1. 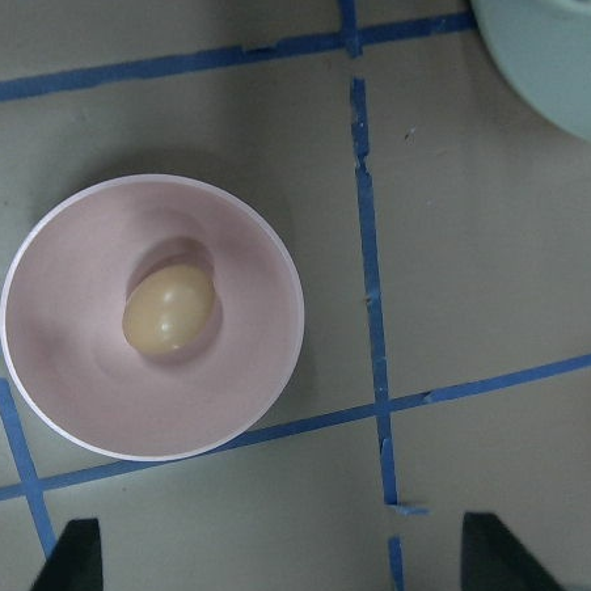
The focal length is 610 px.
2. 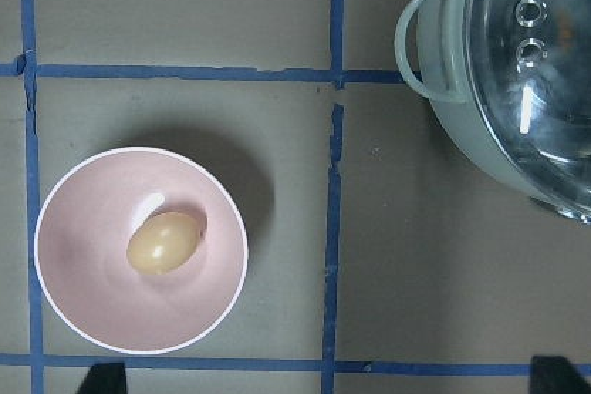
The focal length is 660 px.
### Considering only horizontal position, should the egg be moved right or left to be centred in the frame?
right

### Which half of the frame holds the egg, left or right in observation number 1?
left

